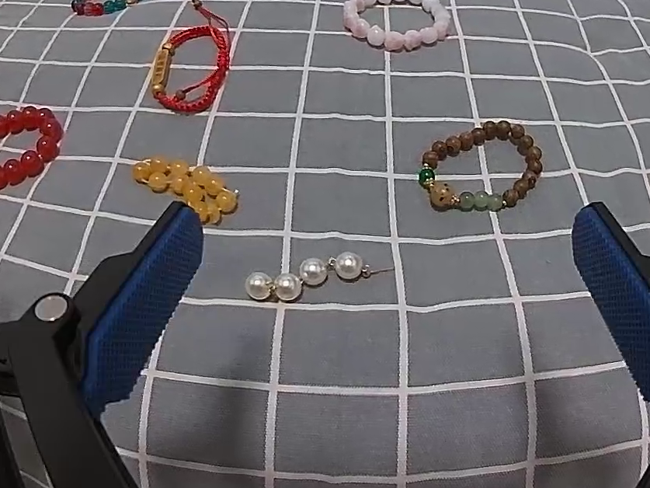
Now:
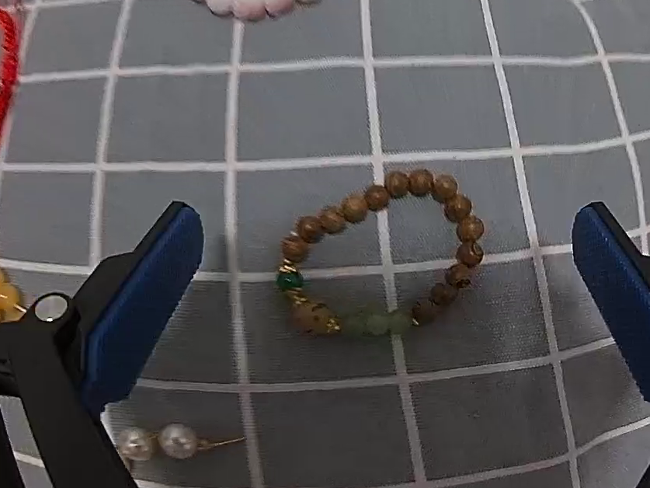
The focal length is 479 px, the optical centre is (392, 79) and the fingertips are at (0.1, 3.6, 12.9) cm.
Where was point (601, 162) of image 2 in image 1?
[611, 133]
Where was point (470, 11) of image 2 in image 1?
[525, 54]
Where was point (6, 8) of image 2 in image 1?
[218, 28]
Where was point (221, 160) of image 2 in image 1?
[383, 116]
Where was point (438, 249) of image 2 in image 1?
[515, 166]
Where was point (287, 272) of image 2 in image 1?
[426, 169]
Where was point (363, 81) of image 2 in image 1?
[465, 83]
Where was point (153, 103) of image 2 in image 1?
[335, 86]
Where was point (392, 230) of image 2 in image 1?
[487, 156]
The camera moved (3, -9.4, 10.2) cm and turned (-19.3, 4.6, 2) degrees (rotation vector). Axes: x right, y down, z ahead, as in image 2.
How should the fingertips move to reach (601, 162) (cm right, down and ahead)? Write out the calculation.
Match in image 1: (611, 133)
Lens distortion: large, but it has little effect on this depth
Without the rotation = (611, 133) rotated by (19.3, -4.6, -2) degrees = (569, -37)
Disparity in y = -37 - 162 = -199 px
Pixels from centre = -37 - 79 = -116 px
Depth = (focal length × move down - pixels from centre × move ahead) / disparity = (479 × (-9.4) - (-116) × 10.2) / (-199) = (-4502.6 - (-1183.2)) / (-199) = -3319.4 / (-199) = 16.7 cm
Right of the camera ≈ 7.9 cm
Down from the camera ≈ 3.2 cm
From the fingertips = (right, down, depth) - fingertips = (7.9, 3.2, 16.7) - (0.1, 3.6, 12.9) = (7.8, -0.4, 3.8) cm
If I closed now, would that point be between the fingertips? no
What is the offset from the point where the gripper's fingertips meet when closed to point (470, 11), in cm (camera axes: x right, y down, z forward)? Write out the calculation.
Match in image 1: (525, 54)
Lens distortion: small
Without the rotation = (525, 54) rotated by (19.3, -4.6, -2) degrees = (489, -120)
Disparity in y = -120 - 11 = -131 px
Pixels from centre = -120 - 79 = -199 px
Depth = (focal length × move down - pixels from centre × move ahead) / disparity = (479 × (-9.4) - (-199) × 10.2) / (-131) = (-4502.6 - (-2029.8)) / (-131) = -2472.8 / (-131) = 18.9 cm
Right of the camera = (x - centre x) × depth / focal length = (470 - 392) × 18.9 / 479 = 3.1 cm
Down from the camera = (y - centre y) × depth / focal length = (11 - 79) × 18.9 / 479 = -2.7 cm
From the fingertips = (right, down, depth) - fingertips = (3.1, -2.7, 18.9) - (0.1, 3.6, 12.9) = (3.0, -6.3, 6.0) cm
If I closed now, would that point be between the fingertips? no
